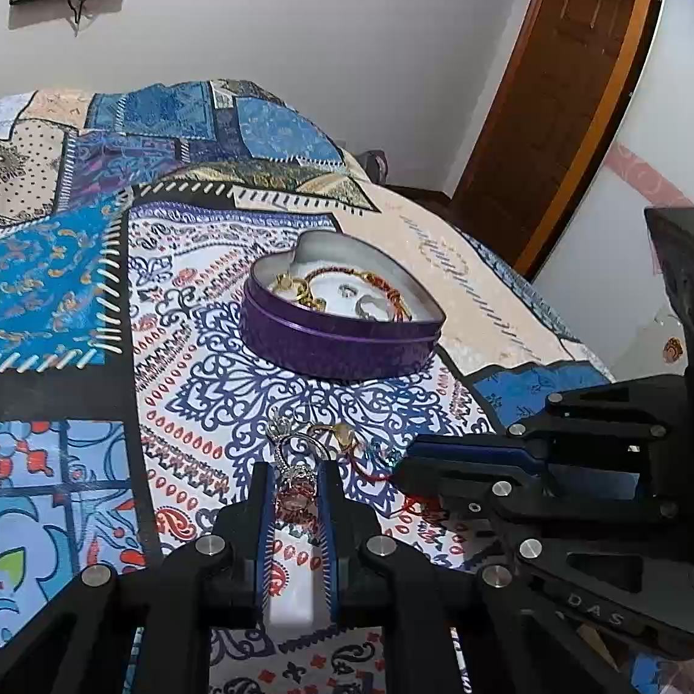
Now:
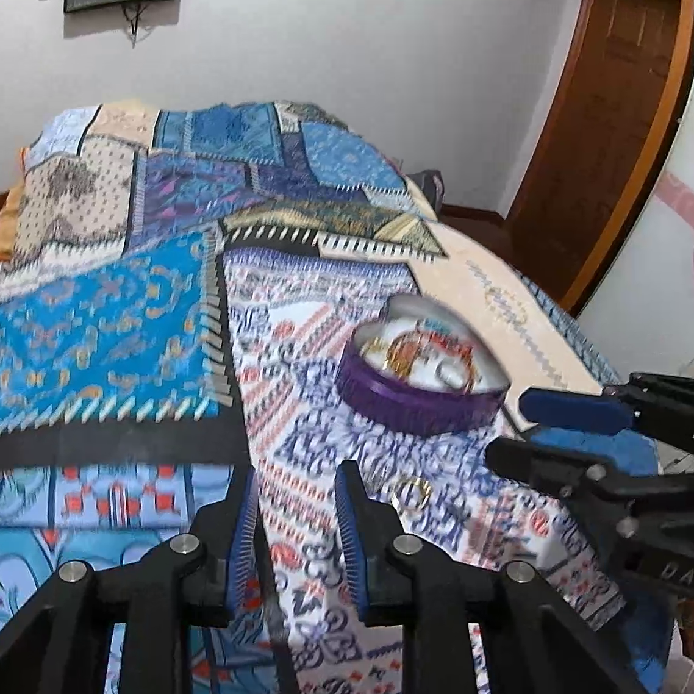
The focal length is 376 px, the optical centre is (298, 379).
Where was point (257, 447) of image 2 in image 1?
[146, 399]
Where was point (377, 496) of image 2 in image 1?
[286, 448]
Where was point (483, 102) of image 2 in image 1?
[429, 83]
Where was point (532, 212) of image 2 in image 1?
[479, 190]
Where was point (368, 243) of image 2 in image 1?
[289, 195]
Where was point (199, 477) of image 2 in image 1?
[75, 431]
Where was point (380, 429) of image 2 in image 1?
[289, 374]
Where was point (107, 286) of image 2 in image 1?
[13, 250]
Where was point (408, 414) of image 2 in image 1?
[323, 357]
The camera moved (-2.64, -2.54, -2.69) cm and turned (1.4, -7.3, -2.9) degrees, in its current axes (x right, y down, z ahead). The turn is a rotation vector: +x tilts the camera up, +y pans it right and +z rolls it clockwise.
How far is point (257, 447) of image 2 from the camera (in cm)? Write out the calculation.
Match in image 1: (146, 399)
Lens distortion: too large to triangulate
Estimated depth ≈ 19.0 cm
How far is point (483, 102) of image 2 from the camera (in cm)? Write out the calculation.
Match in image 1: (429, 83)
Lens distortion: too large to triangulate
Estimated depth ≈ 131.0 cm
